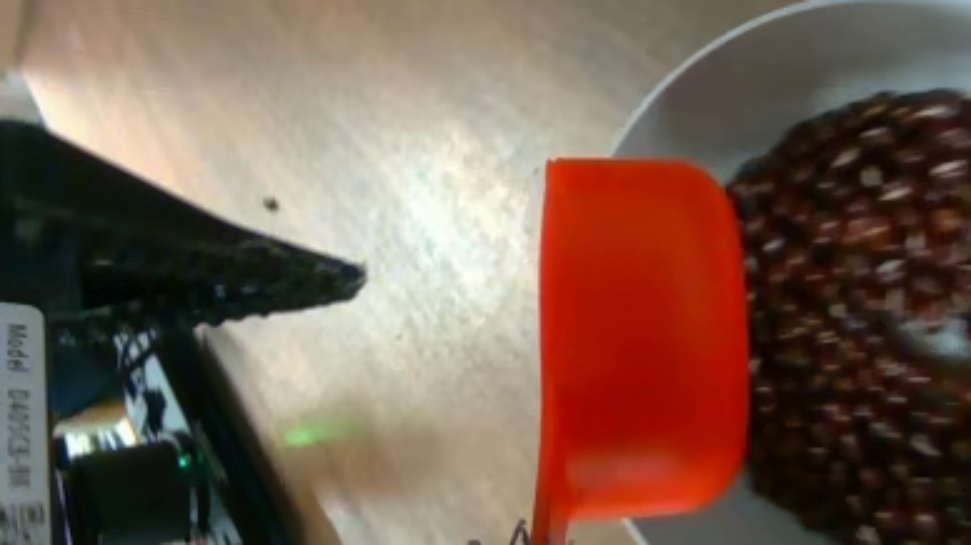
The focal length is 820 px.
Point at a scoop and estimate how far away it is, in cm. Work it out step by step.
Position in the image: (641, 288)
Opposite edges: (543, 363), (746, 369)
Apparent span = √((746 − 543)² + (369 − 363)²) = 203 px
True span ≈ 3.3 cm
Depth = focal length × true span ÷ apparent span = 820 × 3.3 ÷ 203 = 13.3 cm
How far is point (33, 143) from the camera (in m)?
0.15
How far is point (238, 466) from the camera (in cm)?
48.4
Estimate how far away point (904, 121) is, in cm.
16.5
